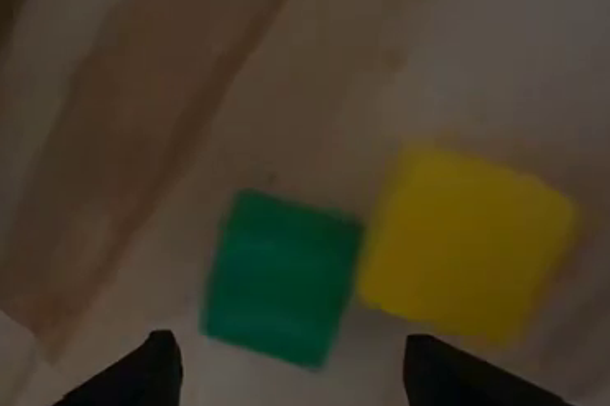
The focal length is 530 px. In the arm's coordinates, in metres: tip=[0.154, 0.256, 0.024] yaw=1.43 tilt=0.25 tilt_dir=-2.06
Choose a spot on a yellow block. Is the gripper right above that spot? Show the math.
Yellow block: at (466, 242)
Spot straight below the gripper: (307, 349)
Error right in the picture ≈ 0.028 m
Error up in the picture ≈ 0.027 m
Picture right, in the arm's axes = (cos(yaw), sin(yaw)) = (cos(1.43), sin(1.43)) = (0.140, 0.990)
Picture up, in the arm's axes = (-sin(yaw), cos(yaw)) = (-0.990, 0.140)
Move = error right × picture right + error up × picture up = 0.028 × (0.140, 0.990) + 0.027 × (-0.990, 0.140) = (-0.023, 0.032) m
New position = tip + move = (0.154, 0.256) + (-0.023, 0.032) = (0.131, 0.288) m
Distance to move = √((-0.023)² + 0.032²) = 0.039 m
Lined up (within 0.02 m)? 0.039 ≥ 0.02, so no
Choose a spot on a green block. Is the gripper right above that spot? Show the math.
Green block: at (280, 276)
Spot straight below the gripper: (307, 349)
Error right in the picture ≈ -0.005 m
Error up in the picture ≈ 0.016 m
Picture right, in the arm's axes = (cos(yaw), sin(yaw)) = (cos(1.43), sin(1.43)) = (0.140, 0.990)
Picture up, in the arm's axes = (-sin(yaw), cos(yaw)) = (-0.990, 0.140)
Move = error right × picture right + error up × picture up = -0.005 × (0.140, 0.990) + 0.016 × (-0.990, 0.140) = (-0.017, -0.003) m
New position = tip + move = (0.154, 0.256) + (-0.017, -0.003) = (0.137, 0.253) m
Distance to move = √((-0.017)² + (-0.003)²) = 0.017 m
Lined up (within 0.02 m)? 0.017 < 0.02, so yes
